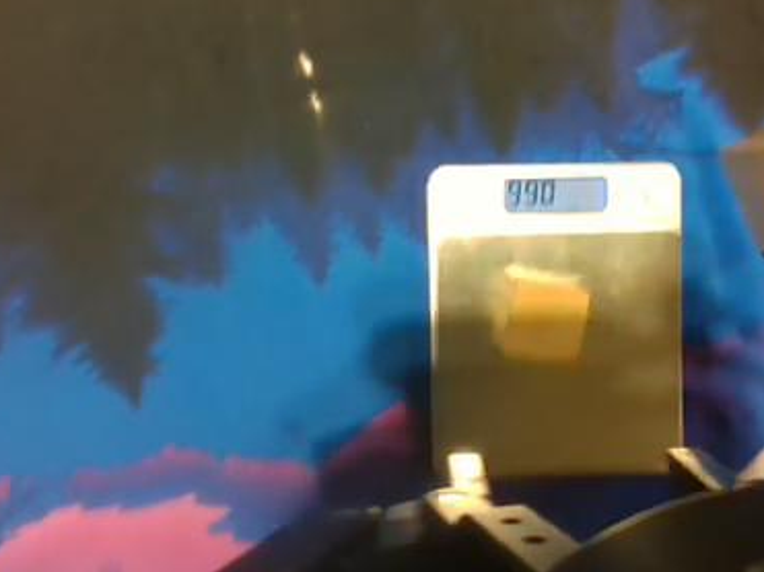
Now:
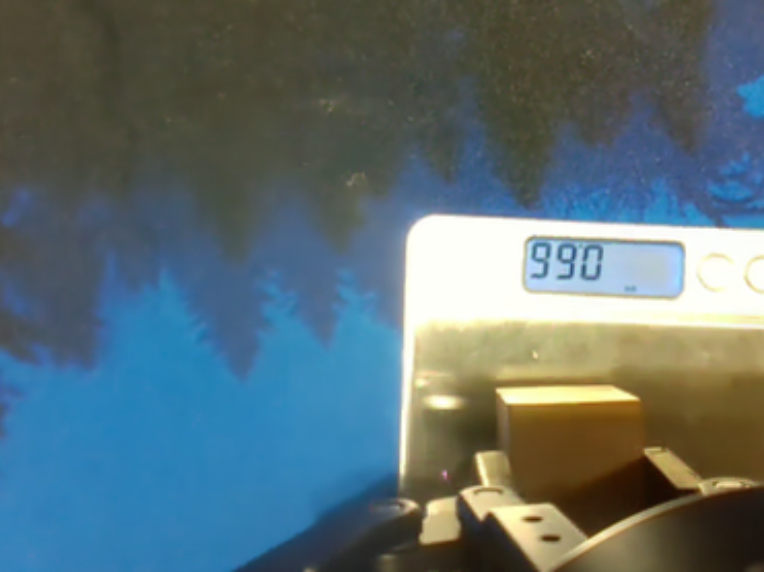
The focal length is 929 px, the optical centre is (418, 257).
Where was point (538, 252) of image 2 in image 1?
[513, 188]
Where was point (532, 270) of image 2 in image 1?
[509, 200]
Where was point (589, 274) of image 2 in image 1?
[547, 201]
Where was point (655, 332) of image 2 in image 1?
[591, 235]
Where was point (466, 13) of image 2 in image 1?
[455, 29]
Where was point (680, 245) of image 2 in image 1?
[604, 179]
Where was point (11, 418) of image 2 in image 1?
[167, 323]
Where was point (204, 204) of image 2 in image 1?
[287, 170]
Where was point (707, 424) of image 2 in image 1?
[626, 292]
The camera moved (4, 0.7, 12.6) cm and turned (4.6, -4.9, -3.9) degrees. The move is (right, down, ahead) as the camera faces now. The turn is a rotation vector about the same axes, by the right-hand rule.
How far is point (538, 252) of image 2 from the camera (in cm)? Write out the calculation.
In image 1: (513, 188)
Lens distortion: small
With the camera's turn undone = (513, 188) rotated by (-4.6, 4.9, 3.9) degrees = (596, 272)
Parallax in x = 596 − 538 = 58 px
Pixels from centre = 596 − 418 = 178 px
Depth = (focal length × move right − pixels from centre × move ahead) ÷ parallax = (929 × 4 − 178 × 12.6) ÷ 58 = (3716 − 2242.8) ÷ 58 = 1473.2 ÷ 58 = 25.4 cm
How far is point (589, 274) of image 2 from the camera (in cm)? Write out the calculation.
In image 1: (547, 201)
Lens distortion: small
With the camera's turn undone = (547, 201) rotated by (-4.6, 4.9, 3.9) degrees = (630, 287)
Parallax in x = 630 − 589 = 41 px
Pixels from centre = 630 − 418 = 212 px
Depth = (focal length × move right − pixels from centre × move ahead) ÷ parallax = (929 × 4 − 212 × 12.6) ÷ 41 = (3716 − 2671.2) ÷ 41 = 1044.8 ÷ 41 = 25.5 cm
